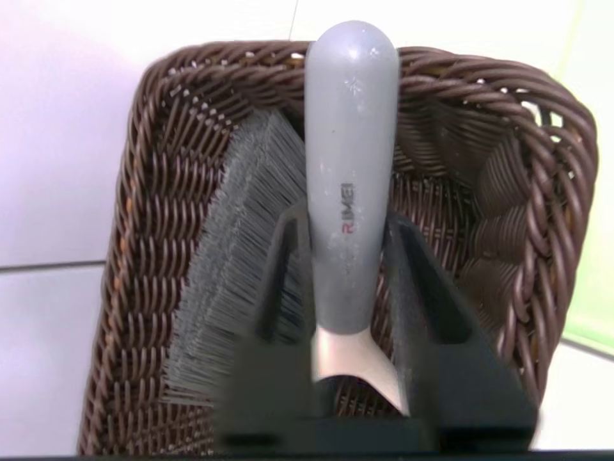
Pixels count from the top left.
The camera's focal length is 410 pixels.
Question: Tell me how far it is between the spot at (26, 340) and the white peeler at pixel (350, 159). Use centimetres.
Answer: 18.9

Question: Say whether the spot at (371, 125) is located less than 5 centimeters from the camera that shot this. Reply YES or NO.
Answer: NO

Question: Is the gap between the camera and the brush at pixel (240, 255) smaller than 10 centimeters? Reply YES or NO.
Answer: NO

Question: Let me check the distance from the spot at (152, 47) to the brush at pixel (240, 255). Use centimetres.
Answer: 12.5

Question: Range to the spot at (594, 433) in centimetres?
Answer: 19.1

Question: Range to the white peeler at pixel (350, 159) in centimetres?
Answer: 10.5

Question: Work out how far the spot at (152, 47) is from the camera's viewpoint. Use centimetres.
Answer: 21.4

